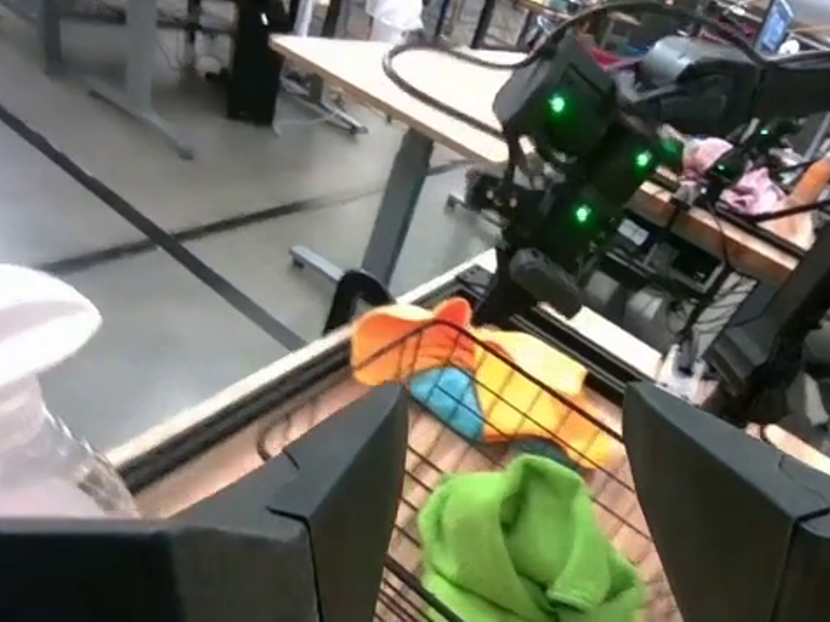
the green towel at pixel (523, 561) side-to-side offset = right by 0.9 inches
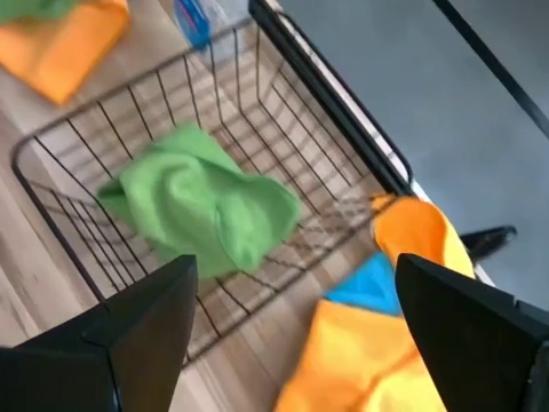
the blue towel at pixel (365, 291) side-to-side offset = right by 3.9 inches
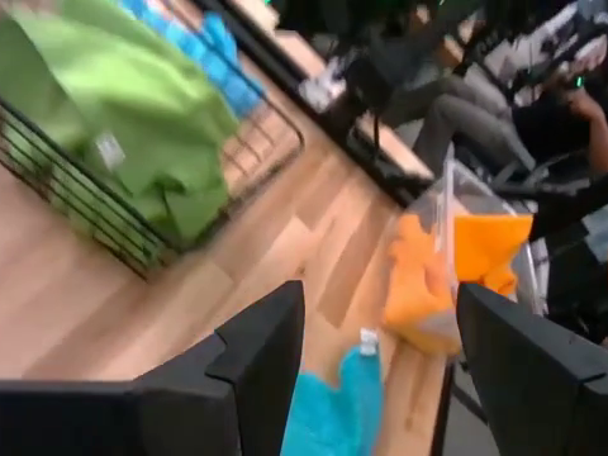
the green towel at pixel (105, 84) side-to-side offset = left by 8.4 inches
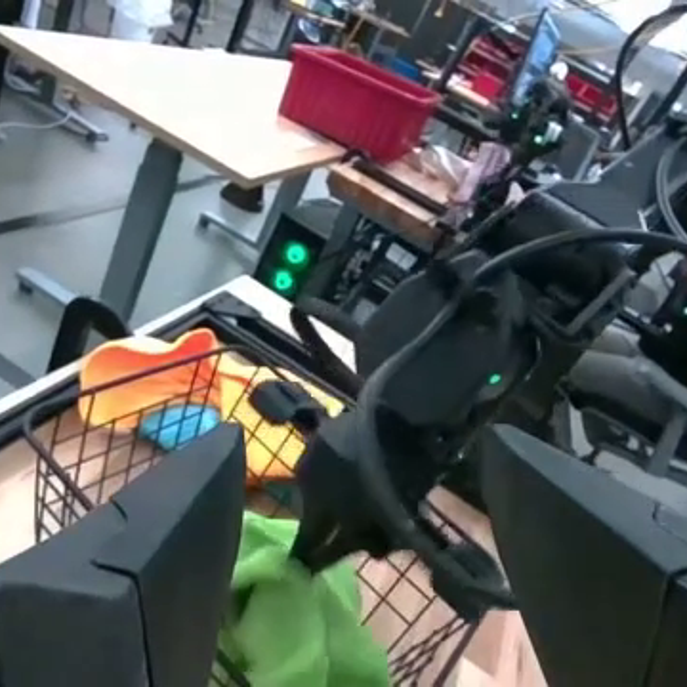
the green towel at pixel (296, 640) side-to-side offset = left by 0.9 inches
